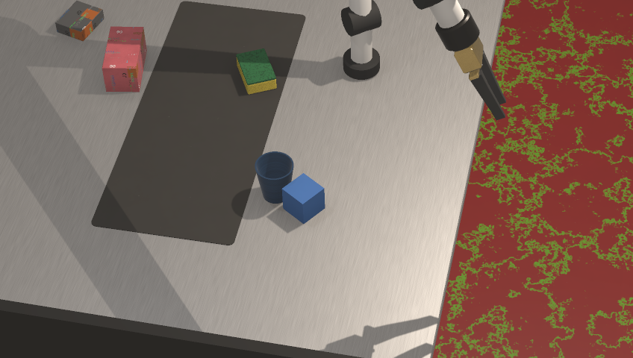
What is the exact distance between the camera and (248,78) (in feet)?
10.285

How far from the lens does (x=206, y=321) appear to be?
108.26 inches

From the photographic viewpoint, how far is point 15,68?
3227 millimetres

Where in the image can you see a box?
(80, 20)

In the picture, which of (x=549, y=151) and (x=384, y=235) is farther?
(x=549, y=151)

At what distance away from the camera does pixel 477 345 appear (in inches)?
137.01

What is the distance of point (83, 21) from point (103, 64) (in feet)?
0.654

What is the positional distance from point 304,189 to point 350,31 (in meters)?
0.390

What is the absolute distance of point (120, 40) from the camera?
3175 millimetres

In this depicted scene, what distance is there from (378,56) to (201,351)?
111.6 cm

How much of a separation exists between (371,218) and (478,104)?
0.382m

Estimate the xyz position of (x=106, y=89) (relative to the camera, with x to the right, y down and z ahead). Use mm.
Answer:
(-441, -187, 3165)

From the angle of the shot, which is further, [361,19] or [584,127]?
[584,127]

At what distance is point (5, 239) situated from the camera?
2.897 metres

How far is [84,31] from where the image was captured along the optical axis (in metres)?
3.270

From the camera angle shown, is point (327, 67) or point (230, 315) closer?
point (230, 315)

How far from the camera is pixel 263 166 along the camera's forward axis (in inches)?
115.51

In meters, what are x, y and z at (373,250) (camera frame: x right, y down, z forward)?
(0.108, 0.135, 2.854)
